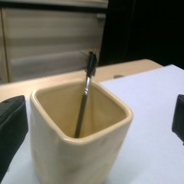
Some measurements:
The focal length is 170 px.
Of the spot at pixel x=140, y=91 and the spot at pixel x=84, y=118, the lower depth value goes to the spot at pixel x=84, y=118.
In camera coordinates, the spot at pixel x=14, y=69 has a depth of 56.3 inches.
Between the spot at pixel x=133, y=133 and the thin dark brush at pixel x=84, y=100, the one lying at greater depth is the spot at pixel x=133, y=133.
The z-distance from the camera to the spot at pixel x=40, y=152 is 6.3 inches.
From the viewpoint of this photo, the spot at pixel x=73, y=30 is 63.8 inches away.
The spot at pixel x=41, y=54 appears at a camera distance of 60.5 inches.
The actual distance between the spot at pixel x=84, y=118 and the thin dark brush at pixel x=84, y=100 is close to 1.4 inches.
